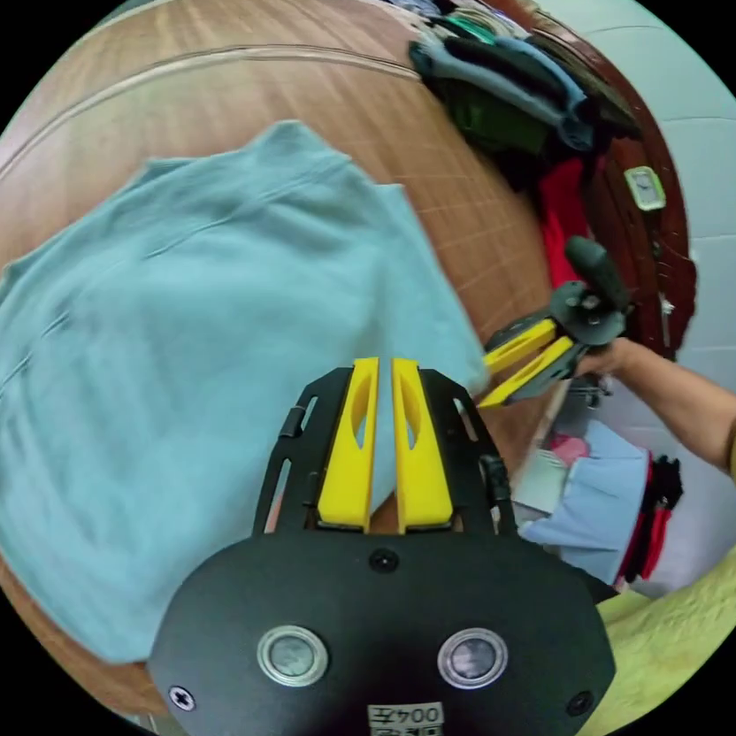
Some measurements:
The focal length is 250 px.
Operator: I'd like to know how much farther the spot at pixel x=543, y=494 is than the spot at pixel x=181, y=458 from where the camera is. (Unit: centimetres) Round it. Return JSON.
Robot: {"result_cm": 84}
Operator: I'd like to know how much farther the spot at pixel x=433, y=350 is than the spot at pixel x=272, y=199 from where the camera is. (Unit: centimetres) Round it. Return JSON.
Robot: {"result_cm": 9}
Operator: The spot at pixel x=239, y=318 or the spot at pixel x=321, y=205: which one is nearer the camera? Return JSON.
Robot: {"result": "spot at pixel x=239, y=318"}
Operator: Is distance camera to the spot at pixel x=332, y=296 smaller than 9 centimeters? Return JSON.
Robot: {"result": false}
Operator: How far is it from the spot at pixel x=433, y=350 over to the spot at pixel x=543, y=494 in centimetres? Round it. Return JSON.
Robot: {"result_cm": 127}
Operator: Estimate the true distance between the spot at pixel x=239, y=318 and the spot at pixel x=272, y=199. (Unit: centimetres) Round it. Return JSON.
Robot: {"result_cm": 10}
